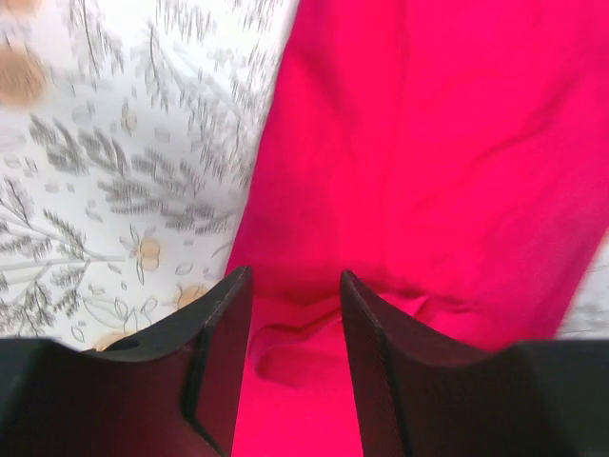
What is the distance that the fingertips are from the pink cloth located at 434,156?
4.4 in, roughly.
